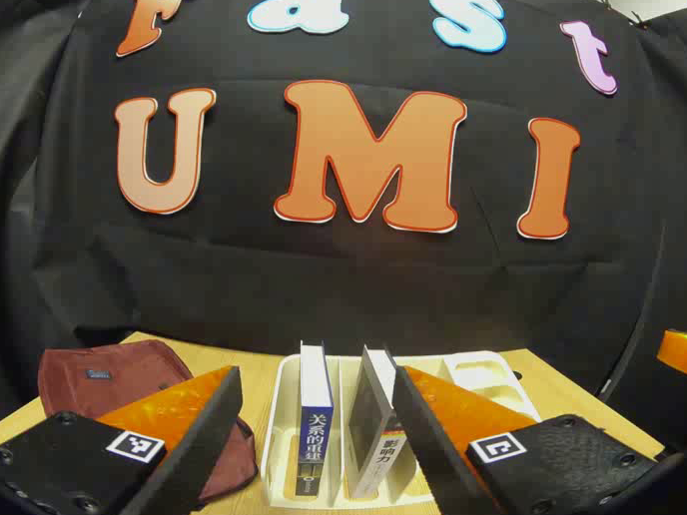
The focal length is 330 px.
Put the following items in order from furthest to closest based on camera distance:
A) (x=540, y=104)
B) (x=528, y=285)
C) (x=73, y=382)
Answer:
(x=528, y=285) > (x=540, y=104) > (x=73, y=382)

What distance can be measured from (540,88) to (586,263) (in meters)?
0.475

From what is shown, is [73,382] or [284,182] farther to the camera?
[284,182]

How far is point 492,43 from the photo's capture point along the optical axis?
478 millimetres

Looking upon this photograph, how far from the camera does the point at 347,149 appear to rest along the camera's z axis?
573 mm

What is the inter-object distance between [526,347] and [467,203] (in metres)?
0.511

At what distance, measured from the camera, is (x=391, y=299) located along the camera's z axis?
2.333 ft

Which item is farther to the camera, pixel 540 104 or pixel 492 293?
pixel 492 293

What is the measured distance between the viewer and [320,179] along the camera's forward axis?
1.946 ft

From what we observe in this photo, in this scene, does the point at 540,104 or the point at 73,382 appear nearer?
the point at 73,382

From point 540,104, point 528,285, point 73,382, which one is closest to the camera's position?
point 73,382

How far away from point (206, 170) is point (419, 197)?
0.438 meters

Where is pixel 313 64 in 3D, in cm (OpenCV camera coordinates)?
(-5.3, -43.3, 52.4)

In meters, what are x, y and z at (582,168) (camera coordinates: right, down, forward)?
(0.543, -0.203, 0.541)

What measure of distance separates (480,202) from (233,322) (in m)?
0.647

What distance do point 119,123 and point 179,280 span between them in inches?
17.89

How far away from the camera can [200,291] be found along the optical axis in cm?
69.8

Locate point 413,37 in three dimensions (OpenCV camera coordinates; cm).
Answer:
(16.1, -50.8, 50.2)

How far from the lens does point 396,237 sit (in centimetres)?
64.6

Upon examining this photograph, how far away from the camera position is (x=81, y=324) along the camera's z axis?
60.7 centimetres

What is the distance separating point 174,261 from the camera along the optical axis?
2.178 ft

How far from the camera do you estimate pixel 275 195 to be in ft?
1.994

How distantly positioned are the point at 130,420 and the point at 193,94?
0.686 m
